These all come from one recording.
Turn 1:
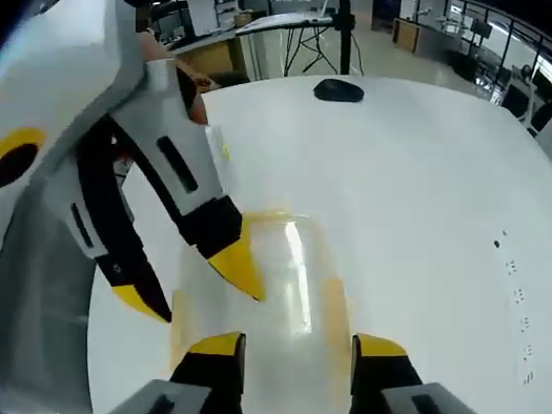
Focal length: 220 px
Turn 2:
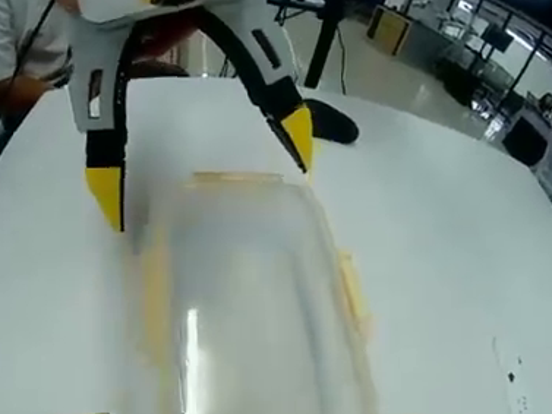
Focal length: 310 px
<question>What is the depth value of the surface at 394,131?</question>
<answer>0.498 m.</answer>
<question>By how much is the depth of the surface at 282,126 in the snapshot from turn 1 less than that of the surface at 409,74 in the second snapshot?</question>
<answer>3.189 m.</answer>
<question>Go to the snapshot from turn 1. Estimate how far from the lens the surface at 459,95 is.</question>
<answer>0.437 m.</answer>
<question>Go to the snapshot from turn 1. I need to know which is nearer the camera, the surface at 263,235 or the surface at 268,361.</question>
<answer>The surface at 268,361.</answer>
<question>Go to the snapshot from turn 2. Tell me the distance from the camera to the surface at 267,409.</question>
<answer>0.175 m.</answer>
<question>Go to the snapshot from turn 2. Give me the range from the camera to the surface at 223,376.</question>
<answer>0.184 m.</answer>
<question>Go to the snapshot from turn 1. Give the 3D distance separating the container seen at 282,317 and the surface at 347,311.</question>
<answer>0.063 m.</answer>
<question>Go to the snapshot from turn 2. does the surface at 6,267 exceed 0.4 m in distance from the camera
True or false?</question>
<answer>False.</answer>
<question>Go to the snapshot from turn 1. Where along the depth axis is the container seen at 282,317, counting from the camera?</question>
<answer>0.191 m.</answer>
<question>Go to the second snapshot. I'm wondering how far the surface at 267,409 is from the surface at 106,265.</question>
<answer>0.167 m.</answer>
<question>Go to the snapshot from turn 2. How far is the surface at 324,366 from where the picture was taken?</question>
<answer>0.205 m.</answer>
